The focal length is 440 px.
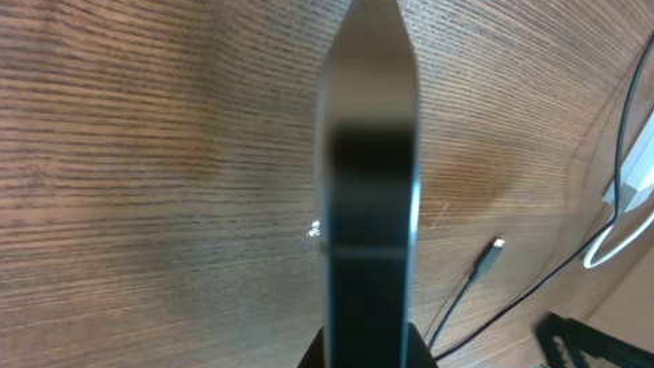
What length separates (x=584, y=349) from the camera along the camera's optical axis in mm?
243

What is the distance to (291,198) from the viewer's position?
0.177 m

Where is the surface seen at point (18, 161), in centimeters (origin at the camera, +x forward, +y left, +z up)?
(11.8, 7.8, 0.6)

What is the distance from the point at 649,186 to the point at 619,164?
57 millimetres

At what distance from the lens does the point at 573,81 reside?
247 millimetres

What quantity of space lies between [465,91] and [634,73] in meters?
0.178

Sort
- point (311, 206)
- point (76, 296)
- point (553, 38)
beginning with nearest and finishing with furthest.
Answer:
point (76, 296) < point (311, 206) < point (553, 38)

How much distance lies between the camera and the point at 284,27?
0.441ft

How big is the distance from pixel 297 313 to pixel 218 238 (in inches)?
3.11

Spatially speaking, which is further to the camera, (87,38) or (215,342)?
(215,342)

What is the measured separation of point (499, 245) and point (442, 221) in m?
0.094

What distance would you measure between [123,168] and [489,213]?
0.747ft

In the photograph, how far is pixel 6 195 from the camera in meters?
0.121

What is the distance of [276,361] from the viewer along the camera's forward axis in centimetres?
24.4

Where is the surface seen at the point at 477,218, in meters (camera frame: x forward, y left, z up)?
(0.279, -0.099, -0.023)

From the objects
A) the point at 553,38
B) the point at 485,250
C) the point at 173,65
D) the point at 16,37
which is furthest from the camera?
the point at 485,250

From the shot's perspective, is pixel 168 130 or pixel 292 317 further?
pixel 292 317

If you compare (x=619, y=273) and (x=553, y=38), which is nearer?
(x=553, y=38)

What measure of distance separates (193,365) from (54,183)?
0.383 ft

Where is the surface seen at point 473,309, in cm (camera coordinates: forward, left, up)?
(38.0, -13.1, -11.2)

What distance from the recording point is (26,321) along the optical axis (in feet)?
0.477

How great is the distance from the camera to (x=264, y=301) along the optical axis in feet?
0.678

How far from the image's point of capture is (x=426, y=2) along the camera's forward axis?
0.515 feet
